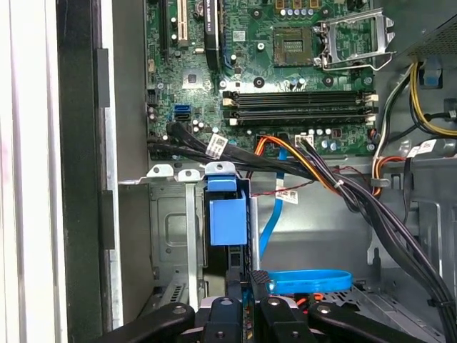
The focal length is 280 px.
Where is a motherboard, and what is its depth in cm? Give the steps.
Pixel: (238, 73)
Edges: (147, 77), (373, 77)
Size in the image = 373 - 147 = 226 px
True size ~ 24.3 cm
Depth = focal length * true size / size in the image = 280 * 24.3 / 226 = 30.1 cm
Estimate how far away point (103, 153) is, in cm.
15.1
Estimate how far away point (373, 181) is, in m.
0.288
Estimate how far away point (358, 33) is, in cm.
30.5
